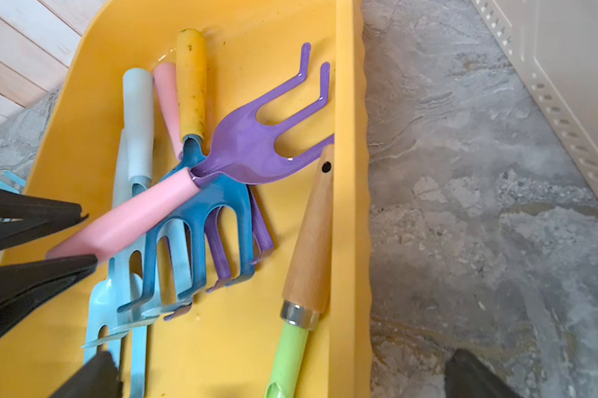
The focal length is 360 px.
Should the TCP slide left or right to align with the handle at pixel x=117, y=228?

left

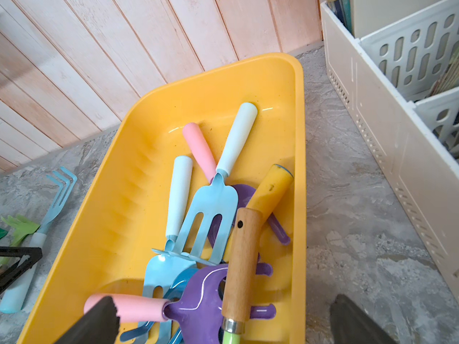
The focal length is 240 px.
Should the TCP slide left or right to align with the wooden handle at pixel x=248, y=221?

right

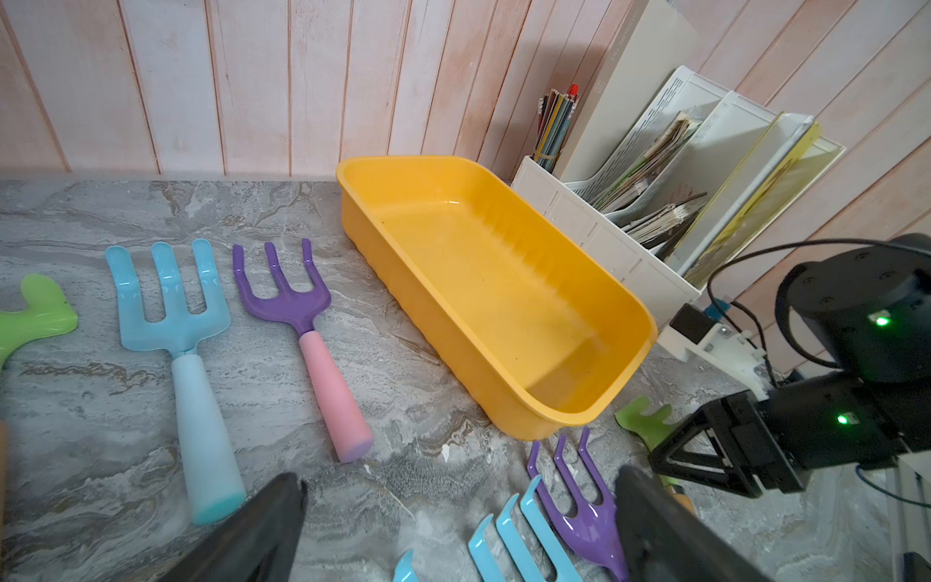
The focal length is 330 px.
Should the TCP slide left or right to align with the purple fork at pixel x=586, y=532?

right

